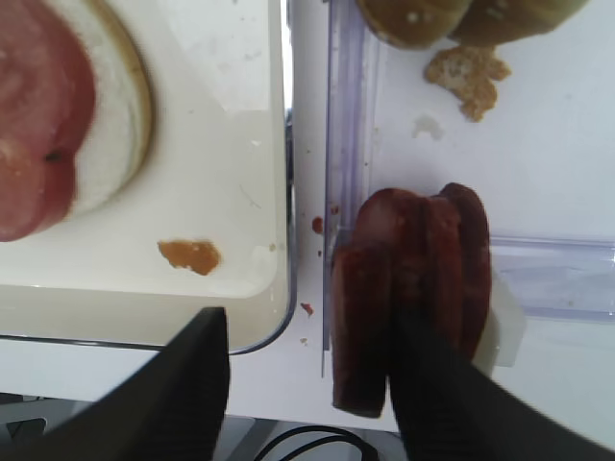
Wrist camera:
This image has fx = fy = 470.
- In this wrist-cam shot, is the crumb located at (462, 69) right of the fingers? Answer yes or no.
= yes
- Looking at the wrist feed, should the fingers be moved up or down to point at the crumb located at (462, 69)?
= up
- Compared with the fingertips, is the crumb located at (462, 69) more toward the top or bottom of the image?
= top
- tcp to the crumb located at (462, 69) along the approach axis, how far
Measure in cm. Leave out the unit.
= 6.5
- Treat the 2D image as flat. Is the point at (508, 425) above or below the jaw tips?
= below
